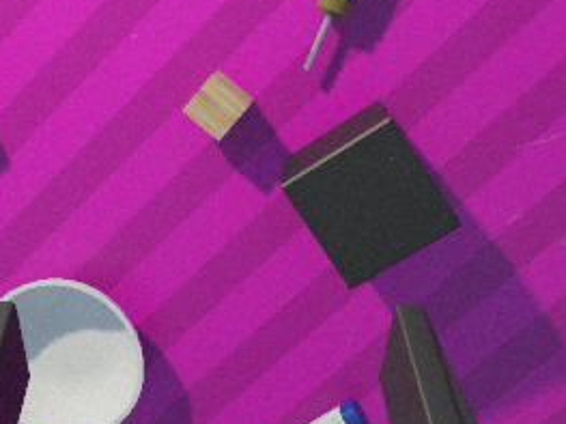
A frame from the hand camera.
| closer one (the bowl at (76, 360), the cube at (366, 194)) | the cube |
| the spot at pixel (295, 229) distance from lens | 16 inches |
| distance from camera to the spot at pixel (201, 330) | 16 inches |
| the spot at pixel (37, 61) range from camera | 15 inches |
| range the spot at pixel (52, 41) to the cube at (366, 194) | 8 inches |
